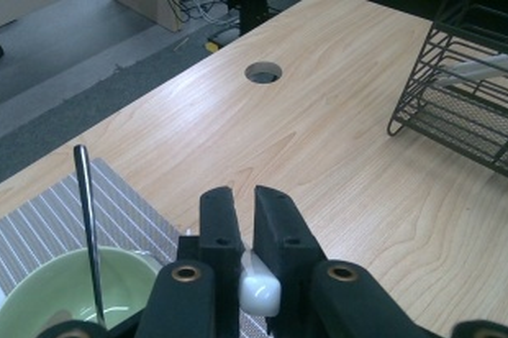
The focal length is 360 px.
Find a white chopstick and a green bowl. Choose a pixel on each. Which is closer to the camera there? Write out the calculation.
White chopstick: at (261, 289), depth: about 7.7 cm
Green bowl: at (48, 306), depth: about 25.7 cm
Compare the depths: 7.7 < 25.7
Closer to the camera: white chopstick
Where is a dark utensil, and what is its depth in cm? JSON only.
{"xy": [89, 225], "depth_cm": 25.1}
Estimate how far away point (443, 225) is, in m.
0.316
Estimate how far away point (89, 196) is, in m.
0.251
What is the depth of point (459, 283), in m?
0.285
